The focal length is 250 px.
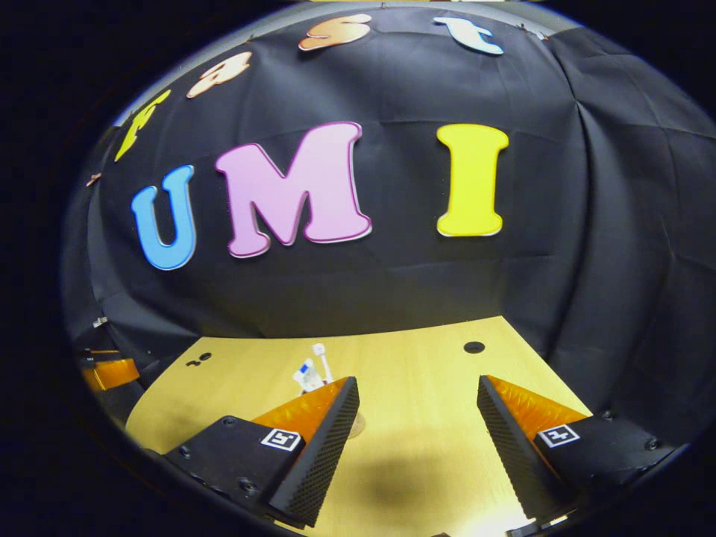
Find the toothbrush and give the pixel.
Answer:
(320, 359)

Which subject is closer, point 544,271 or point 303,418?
point 303,418

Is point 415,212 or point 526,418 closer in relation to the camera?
point 526,418

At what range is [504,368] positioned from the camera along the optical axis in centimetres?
39.7

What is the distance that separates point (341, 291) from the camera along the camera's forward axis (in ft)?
2.01

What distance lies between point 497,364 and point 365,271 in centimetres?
39.7

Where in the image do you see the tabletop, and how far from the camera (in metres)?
[413,358], 0.523 metres

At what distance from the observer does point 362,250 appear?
0.56 metres

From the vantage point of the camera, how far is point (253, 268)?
0.58 m

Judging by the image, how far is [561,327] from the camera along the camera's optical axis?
498 mm

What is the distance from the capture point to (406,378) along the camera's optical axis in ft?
1.49

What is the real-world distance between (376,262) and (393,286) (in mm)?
84

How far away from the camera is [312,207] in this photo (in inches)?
20.37

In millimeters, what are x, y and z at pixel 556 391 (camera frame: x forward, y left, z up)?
(274, -357, -269)

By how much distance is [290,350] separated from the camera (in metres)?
0.65

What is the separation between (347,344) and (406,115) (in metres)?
0.68

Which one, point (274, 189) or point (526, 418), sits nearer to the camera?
point (526, 418)

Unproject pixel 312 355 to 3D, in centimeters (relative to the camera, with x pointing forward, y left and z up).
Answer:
(60.7, 13.2, -26.3)

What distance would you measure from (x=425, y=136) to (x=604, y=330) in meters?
0.75
